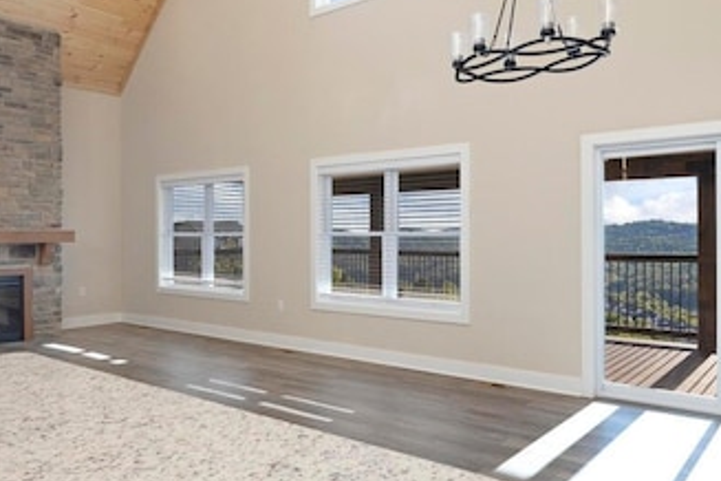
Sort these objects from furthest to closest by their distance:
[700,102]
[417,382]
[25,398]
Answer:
[417,382]
[700,102]
[25,398]

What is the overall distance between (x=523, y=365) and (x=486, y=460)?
1.66m

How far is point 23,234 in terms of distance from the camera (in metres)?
6.99

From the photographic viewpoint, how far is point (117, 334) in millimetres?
7443

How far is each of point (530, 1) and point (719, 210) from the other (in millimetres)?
2112

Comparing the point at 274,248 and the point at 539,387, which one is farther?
the point at 274,248

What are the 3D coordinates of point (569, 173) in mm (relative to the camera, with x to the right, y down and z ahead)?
(1582, -515, 4733)

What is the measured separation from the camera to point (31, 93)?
717cm

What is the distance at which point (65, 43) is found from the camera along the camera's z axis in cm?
745

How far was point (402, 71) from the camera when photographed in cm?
563

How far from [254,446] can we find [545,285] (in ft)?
13.4

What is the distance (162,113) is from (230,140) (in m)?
1.40

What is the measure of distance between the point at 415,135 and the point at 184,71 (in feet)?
11.5

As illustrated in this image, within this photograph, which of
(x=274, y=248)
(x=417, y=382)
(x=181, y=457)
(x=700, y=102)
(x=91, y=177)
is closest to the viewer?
(x=181, y=457)

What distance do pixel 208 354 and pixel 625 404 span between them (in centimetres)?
386

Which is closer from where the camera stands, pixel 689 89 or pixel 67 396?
pixel 67 396

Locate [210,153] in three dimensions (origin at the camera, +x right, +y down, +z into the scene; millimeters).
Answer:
(-1775, -1036, 7297)

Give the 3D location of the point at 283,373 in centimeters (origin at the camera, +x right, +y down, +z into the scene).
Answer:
(-68, 116, 547)

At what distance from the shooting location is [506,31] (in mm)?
5026

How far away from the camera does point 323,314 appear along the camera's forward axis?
20.7ft

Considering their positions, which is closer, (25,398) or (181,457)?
(181,457)

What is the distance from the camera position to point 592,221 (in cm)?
463

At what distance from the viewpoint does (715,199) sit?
4714 millimetres
